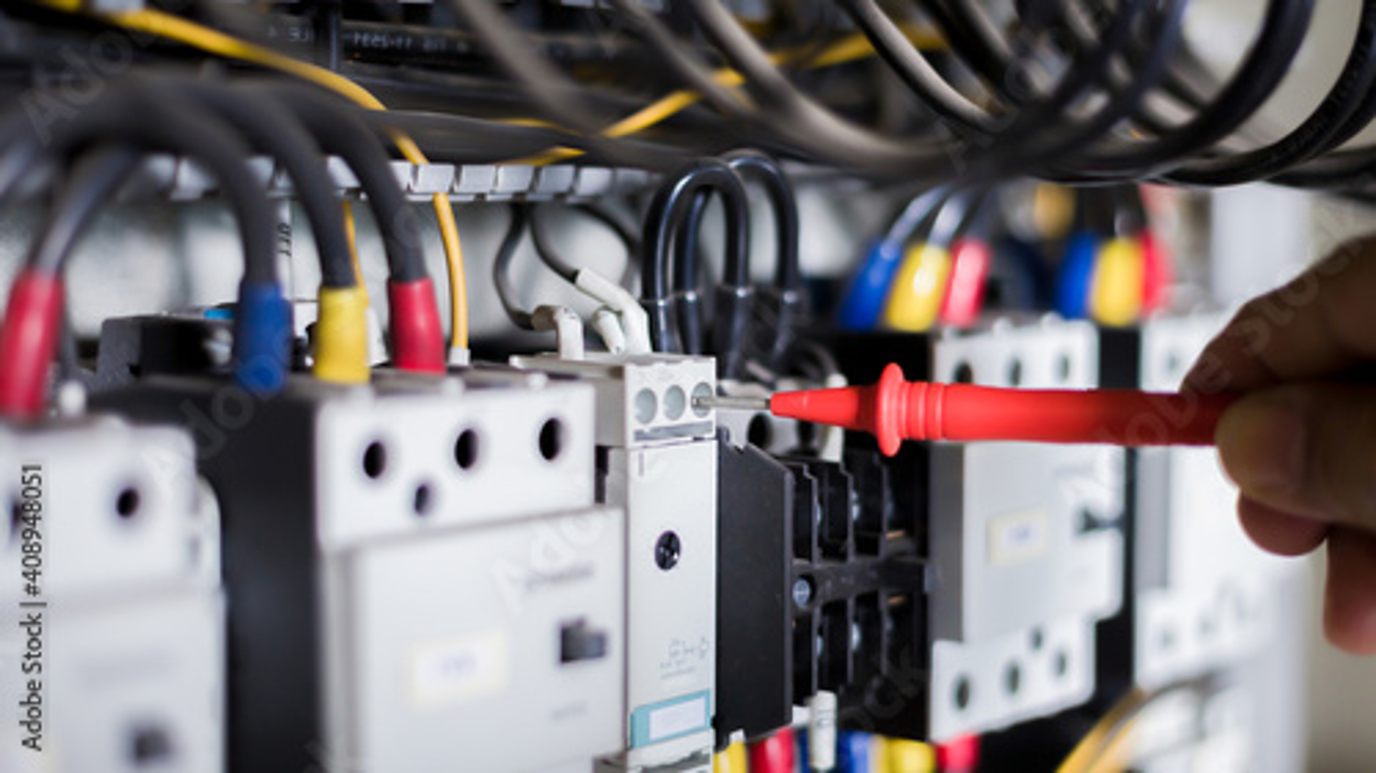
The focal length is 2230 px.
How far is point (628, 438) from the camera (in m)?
0.449
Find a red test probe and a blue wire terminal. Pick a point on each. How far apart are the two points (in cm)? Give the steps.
Red test probe: pixel (1000, 414), depth ≈ 45.1 cm
Blue wire terminal: pixel (262, 339), depth ≈ 39.6 cm
Offset across the image ≈ 13.9 cm
Depth offset = 45.1 - 39.6 = 5.5 cm
Total distance = sqrt(offset across the image^2 + depth offset^2) = sqrt(13.9^2 + 5.5^2) = 14.9 cm
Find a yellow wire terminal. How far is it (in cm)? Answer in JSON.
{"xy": [342, 336], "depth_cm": 40.8}
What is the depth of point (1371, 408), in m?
0.429
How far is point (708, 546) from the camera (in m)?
0.469
